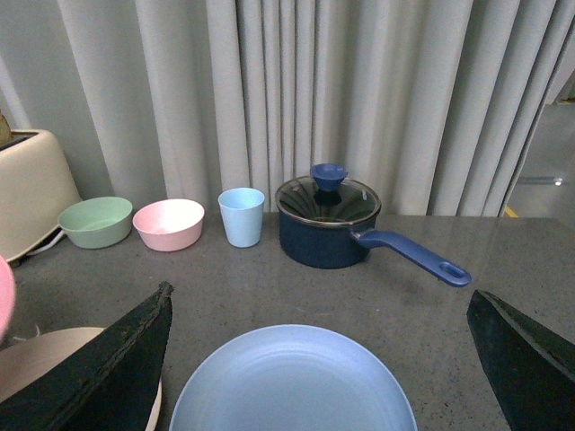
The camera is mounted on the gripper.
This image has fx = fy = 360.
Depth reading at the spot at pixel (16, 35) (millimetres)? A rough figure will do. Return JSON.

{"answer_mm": 561}

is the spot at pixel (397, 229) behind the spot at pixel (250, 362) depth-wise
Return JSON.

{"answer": true}

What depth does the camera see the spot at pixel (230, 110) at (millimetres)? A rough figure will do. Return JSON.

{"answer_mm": 586}

